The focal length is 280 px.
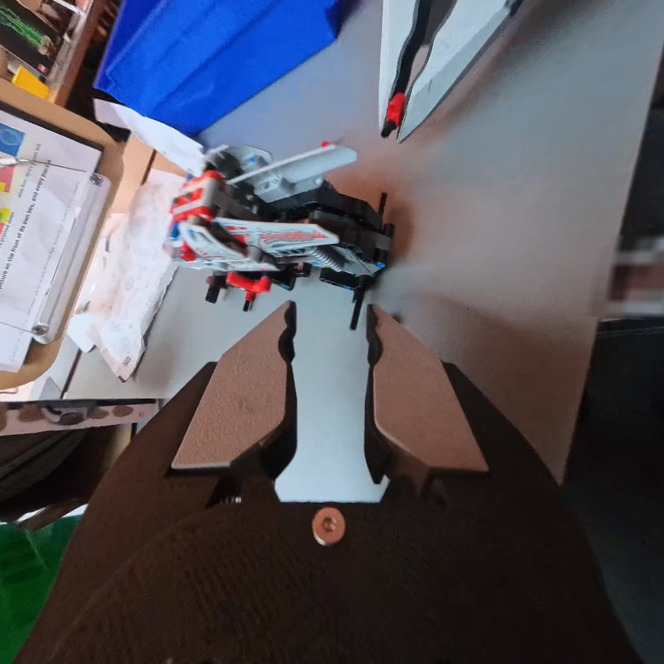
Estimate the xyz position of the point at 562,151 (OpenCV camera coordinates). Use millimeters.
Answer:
(120, -94, 146)

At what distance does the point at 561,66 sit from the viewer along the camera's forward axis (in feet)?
0.509

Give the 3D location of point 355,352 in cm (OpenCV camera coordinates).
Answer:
(1.6, 1.4, 18.4)

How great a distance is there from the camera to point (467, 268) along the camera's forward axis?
0.158 metres

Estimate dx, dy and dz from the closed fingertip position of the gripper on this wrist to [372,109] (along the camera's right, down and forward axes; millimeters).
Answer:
(33, -164, 72)

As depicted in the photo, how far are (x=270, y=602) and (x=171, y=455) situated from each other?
39 mm

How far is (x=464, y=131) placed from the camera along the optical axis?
17.7 centimetres

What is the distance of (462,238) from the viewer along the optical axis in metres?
0.164

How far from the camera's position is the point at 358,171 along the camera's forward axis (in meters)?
0.218

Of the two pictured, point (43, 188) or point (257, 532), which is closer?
point (257, 532)

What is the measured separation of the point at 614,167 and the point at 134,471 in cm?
22.1

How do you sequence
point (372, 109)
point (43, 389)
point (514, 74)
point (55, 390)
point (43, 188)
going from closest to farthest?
point (514, 74) → point (372, 109) → point (43, 188) → point (55, 390) → point (43, 389)

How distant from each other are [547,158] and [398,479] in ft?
0.601

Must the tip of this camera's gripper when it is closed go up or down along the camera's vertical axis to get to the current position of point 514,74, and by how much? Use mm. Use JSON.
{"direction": "up", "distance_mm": 141}

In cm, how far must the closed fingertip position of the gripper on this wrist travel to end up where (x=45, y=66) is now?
208.1

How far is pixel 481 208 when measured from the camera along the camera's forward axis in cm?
16.1

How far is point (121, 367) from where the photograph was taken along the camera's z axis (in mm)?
340

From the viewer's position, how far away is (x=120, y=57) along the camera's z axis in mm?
291

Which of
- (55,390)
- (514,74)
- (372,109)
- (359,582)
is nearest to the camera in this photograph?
(359,582)

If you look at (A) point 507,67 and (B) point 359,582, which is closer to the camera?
(B) point 359,582

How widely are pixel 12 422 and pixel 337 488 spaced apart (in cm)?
24.2

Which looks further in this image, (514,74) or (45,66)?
(45,66)

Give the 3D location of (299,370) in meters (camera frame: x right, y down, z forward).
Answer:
(-0.024, 0.028, 0.206)

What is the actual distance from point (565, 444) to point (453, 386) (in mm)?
80

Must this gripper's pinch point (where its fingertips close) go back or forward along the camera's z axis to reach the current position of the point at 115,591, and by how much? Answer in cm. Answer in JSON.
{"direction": "back", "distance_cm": 11.0}

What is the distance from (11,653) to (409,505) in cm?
27.7

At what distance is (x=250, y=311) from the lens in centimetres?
24.9
